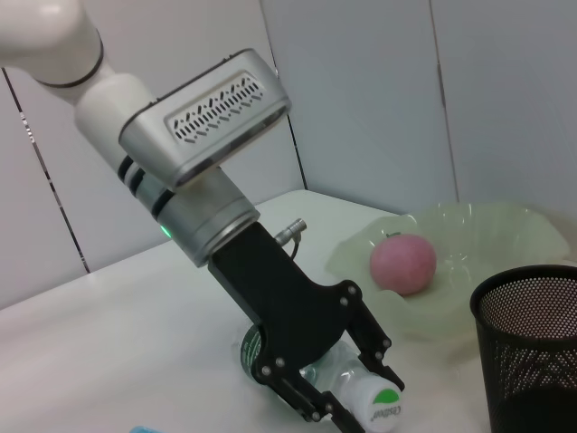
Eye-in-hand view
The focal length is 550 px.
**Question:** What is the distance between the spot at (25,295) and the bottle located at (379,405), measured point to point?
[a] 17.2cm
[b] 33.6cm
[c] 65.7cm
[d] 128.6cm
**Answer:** c

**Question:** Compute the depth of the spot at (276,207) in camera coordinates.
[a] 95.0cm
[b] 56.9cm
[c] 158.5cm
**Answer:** a

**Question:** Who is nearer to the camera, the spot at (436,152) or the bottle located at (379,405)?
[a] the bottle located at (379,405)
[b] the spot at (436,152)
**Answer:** a

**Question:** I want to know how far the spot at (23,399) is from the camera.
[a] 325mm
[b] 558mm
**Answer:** b

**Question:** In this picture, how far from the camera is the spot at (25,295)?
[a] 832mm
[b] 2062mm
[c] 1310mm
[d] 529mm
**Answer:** a

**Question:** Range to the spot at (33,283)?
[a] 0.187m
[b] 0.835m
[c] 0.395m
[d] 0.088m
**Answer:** b

